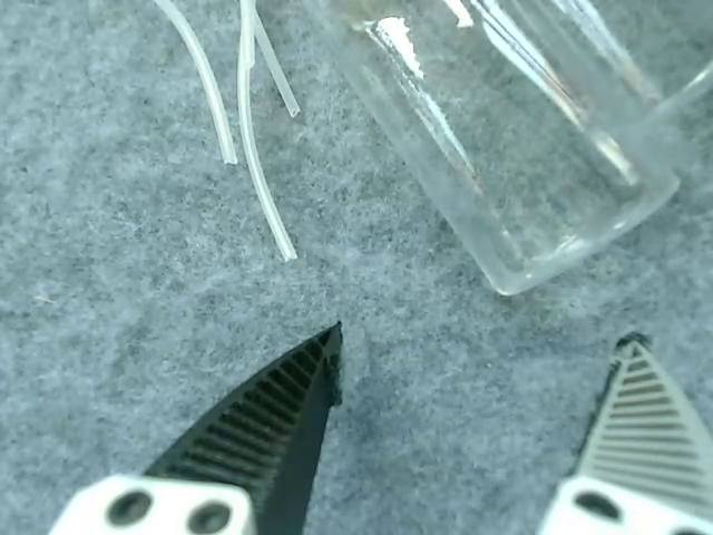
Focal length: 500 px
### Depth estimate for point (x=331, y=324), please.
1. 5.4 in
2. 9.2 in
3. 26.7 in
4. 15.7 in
1

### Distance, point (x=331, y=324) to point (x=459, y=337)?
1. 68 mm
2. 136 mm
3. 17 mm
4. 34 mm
4

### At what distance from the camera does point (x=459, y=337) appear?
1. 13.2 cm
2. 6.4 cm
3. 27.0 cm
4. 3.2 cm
1

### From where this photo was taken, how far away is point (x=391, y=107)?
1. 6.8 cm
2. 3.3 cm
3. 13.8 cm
3

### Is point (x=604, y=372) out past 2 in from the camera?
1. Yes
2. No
1

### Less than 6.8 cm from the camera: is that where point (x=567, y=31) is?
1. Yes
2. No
2

